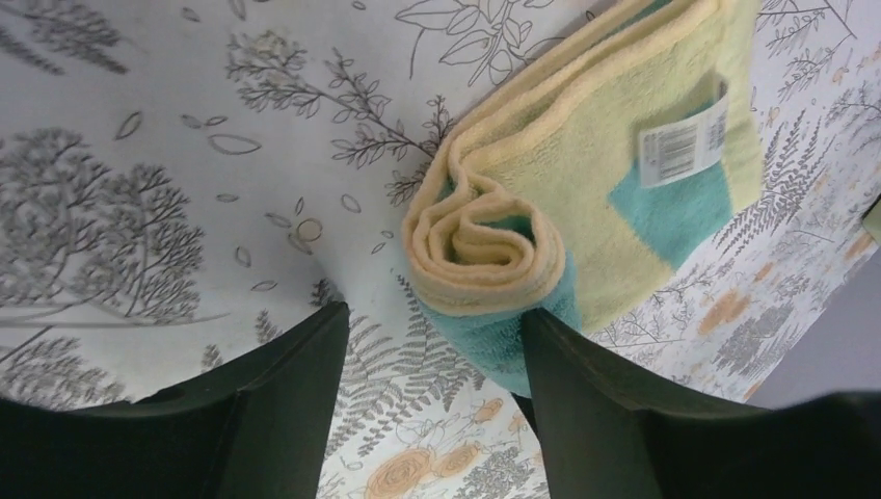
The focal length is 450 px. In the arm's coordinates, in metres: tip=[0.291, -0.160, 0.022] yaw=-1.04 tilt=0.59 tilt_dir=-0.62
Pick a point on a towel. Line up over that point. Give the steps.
Towel: at (533, 181)
Going straight down, the gripper lands at: (434, 312)
Gap right in the image ≈ 0.032 m
Gap up in the image ≈ 0.041 m
Image right, in the arm's axes = (cos(yaw), sin(yaw)) = (cos(-1.04), sin(-1.04)) = (0.506, -0.862)
Image up, in the arm's axes = (-sin(yaw), cos(yaw)) = (0.862, 0.506)
Move = gap right · image right + gap up · image up = 0.032 · (0.506, -0.862) + 0.041 · (0.862, 0.506) = (0.052, -0.007) m
Goal = tip + move = (0.291, -0.160) + (0.052, -0.007) = (0.343, -0.167) m
Length of the move = √(0.052² + (-0.007)²) = 0.052 m
Already lined up (within 0.02 m)? 0.052 ≥ 0.02, so no
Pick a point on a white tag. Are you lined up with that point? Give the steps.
White tag: at (681, 146)
Going straight down, the gripper lands at: (434, 312)
Gap right in the image ≈ 0.095 m
Gap up in the image ≈ 0.042 m
Image right, in the arm's axes = (cos(yaw), sin(yaw)) = (cos(-1.04), sin(-1.04)) = (0.506, -0.862)
Image up, in the arm's axes = (-sin(yaw), cos(yaw)) = (0.862, 0.506)
Move = gap right · image right + gap up · image up = 0.095 · (0.506, -0.862) + 0.042 · (0.862, 0.506) = (0.084, -0.061) m
Goal = tip + move = (0.291, -0.160) + (0.084, -0.061) = (0.375, -0.221) m
Length of the move = √(0.084² + (-0.061)²) = 0.104 m
Lined up (within 0.02 m)? 0.104 ≥ 0.02, so no
